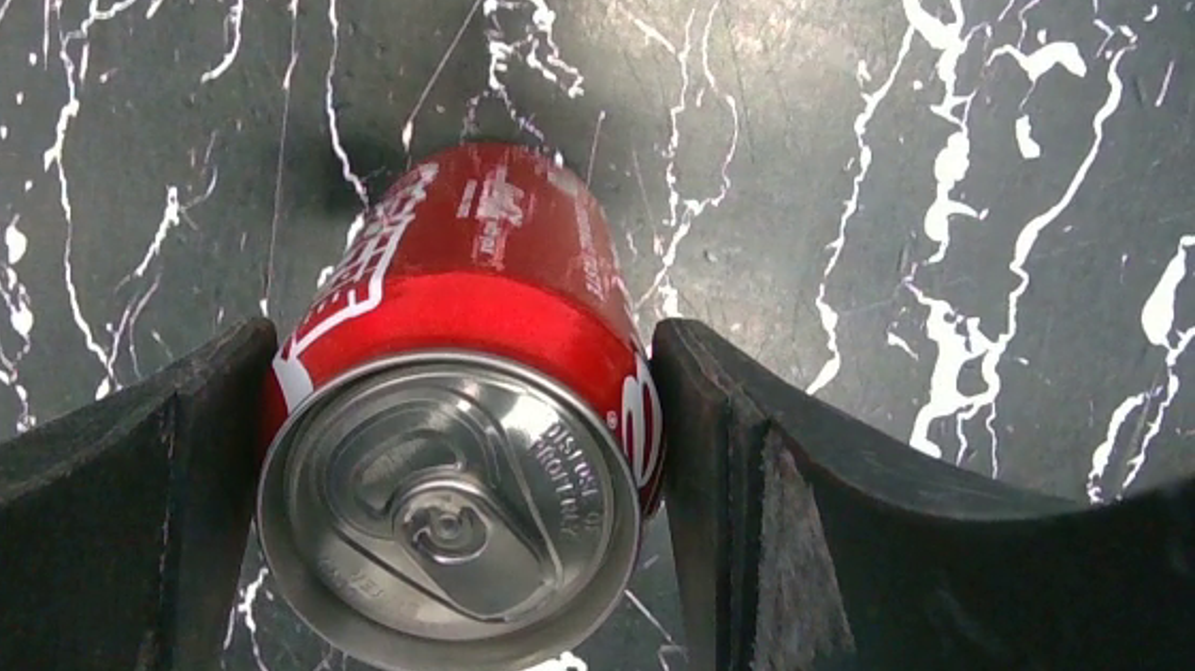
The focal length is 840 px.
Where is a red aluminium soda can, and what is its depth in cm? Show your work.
Location: (459, 488)
Opposite edges: (266, 397), (662, 422)
Size in the image = √((662 - 266)² + (422 - 397)²) = 397 px
True size ≈ 5.6 cm
Distance = focal length × true size / size in the image = 840 × 5.6 / 397 = 11.8 cm
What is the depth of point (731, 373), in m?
0.11
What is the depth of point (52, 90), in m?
0.21
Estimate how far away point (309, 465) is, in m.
0.11
